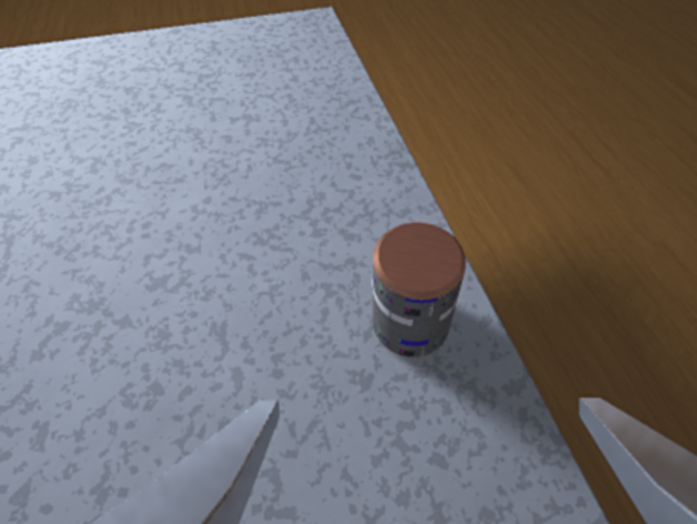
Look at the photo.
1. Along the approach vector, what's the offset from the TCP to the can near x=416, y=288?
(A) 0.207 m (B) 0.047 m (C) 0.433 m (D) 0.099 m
A
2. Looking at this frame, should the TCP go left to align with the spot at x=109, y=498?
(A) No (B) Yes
B
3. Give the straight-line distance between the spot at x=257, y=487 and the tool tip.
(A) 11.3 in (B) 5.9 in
A
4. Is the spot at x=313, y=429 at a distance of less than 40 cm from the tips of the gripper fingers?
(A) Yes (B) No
A
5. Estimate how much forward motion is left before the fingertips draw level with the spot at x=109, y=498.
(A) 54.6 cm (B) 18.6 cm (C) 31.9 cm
B
